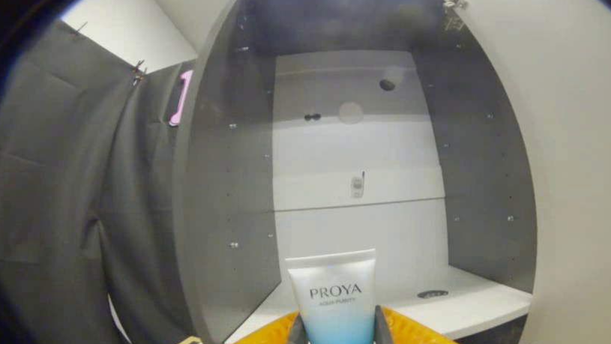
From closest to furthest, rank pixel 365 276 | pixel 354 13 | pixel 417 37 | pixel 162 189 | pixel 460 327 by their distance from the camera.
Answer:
1. pixel 365 276
2. pixel 460 327
3. pixel 354 13
4. pixel 417 37
5. pixel 162 189

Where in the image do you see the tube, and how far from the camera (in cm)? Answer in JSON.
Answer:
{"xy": [337, 317], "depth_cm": 10.6}

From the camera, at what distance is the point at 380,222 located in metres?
0.457

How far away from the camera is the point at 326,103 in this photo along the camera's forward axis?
0.553 metres

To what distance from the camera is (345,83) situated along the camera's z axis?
56.2 cm

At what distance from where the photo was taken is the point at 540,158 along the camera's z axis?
161 mm

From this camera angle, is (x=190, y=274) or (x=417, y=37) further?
(x=417, y=37)

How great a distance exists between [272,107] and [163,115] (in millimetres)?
634

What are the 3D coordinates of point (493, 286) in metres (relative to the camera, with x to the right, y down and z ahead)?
(0.268, 0.185, 0.227)

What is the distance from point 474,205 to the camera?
1.065 ft

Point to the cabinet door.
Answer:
[594,168]

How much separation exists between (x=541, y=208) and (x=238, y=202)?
0.378 metres

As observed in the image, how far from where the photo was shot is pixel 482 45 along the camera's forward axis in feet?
0.755

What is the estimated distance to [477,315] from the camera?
16.3 centimetres

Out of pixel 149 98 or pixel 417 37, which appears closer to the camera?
pixel 417 37

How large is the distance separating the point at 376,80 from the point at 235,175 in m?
0.450

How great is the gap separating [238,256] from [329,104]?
42.9cm

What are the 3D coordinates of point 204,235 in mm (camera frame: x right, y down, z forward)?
(-103, 69, 217)

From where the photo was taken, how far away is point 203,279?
0.643ft
